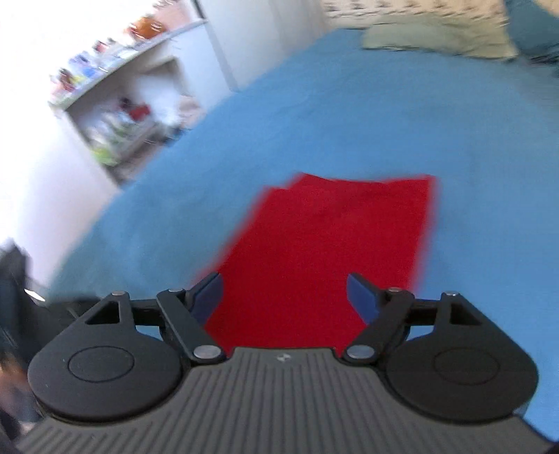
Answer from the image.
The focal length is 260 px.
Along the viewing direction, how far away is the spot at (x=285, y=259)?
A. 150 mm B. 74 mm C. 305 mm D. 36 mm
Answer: C
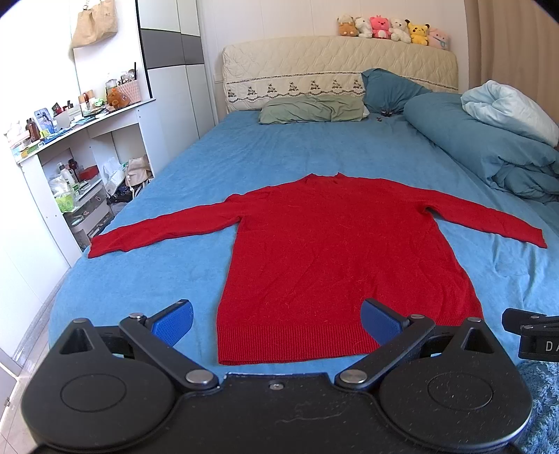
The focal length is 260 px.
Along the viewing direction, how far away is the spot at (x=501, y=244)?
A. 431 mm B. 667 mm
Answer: A
